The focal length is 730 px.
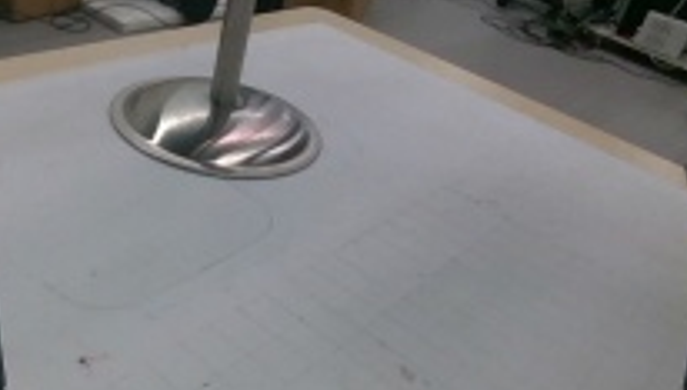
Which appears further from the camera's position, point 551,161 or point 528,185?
point 551,161

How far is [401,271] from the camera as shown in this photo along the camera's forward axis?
0.413m

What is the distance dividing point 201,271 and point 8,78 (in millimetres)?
242

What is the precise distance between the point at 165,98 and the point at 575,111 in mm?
2436

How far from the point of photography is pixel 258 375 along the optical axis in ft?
1.029

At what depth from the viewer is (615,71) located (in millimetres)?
3326

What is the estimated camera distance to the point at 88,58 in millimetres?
557

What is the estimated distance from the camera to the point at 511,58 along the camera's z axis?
312.1cm

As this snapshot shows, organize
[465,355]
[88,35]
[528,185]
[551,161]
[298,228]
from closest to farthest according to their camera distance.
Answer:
[465,355]
[298,228]
[528,185]
[551,161]
[88,35]

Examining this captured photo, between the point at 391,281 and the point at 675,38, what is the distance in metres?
3.426

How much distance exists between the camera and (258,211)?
1.401 ft

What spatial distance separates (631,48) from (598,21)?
229 mm

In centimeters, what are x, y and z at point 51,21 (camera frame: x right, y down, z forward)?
(-94.9, -56.4, 228.2)

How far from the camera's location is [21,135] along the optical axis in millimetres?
435

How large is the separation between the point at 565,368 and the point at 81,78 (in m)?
0.382

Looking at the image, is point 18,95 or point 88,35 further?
point 88,35

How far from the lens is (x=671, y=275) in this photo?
490 millimetres

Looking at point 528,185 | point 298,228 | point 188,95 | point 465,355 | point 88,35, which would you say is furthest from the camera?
point 88,35

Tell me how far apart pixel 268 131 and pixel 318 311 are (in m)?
0.183

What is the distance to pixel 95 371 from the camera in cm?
28.9

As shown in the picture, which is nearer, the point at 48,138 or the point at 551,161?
the point at 48,138

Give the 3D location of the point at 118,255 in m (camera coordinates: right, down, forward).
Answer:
(-0.115, 0.031, 0.358)

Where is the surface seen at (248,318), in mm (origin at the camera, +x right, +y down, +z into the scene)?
(-46, 59, 343)
